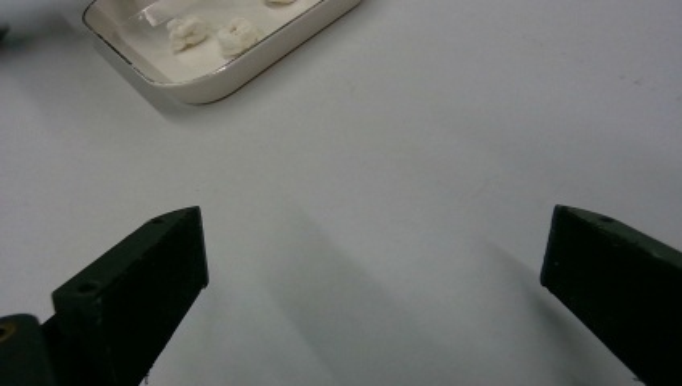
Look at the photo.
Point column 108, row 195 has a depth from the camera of 0.152m.
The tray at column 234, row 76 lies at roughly 0.167m from the camera.
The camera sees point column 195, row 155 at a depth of 0.158m.
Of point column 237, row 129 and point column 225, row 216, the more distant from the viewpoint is point column 237, row 129.
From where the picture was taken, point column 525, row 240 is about 0.111m away.
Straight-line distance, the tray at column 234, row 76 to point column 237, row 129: 0.027m.
